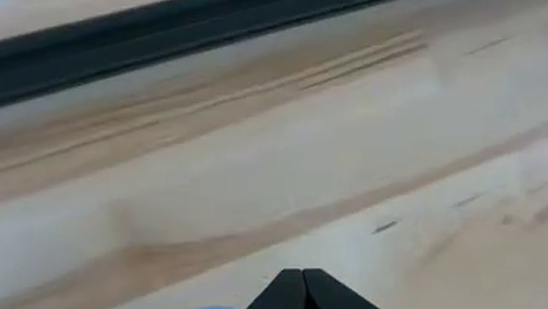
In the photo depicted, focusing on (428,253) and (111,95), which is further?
(428,253)

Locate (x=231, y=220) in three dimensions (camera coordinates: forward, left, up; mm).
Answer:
(230, 20, -31)

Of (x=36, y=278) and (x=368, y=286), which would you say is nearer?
(x=36, y=278)

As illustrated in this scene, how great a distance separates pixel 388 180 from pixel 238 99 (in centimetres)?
8.5

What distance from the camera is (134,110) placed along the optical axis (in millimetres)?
225

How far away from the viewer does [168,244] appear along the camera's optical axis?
220 mm

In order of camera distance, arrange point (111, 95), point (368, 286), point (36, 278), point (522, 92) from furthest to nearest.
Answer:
point (522, 92)
point (368, 286)
point (111, 95)
point (36, 278)

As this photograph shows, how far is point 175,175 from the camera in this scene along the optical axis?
22.6 cm

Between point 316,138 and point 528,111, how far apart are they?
0.422 feet

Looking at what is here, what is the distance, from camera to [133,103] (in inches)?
8.87

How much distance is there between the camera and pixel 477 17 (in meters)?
0.286

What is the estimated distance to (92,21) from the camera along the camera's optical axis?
0.697ft

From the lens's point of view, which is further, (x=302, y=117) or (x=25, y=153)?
(x=302, y=117)

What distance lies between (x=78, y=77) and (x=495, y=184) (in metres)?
0.217

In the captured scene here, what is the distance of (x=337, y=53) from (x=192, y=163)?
9.2cm

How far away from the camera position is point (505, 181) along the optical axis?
0.276 meters

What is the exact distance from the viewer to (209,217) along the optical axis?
0.746 feet

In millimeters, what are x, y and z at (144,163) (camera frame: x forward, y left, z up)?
(223, 58, -4)

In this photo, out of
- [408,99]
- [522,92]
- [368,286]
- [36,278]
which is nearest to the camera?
[36,278]

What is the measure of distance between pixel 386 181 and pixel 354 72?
0.057 meters

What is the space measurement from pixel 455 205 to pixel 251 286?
0.117 m

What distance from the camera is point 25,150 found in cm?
20.9

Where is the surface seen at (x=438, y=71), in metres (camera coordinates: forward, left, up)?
(0.274, -0.087, 0.043)
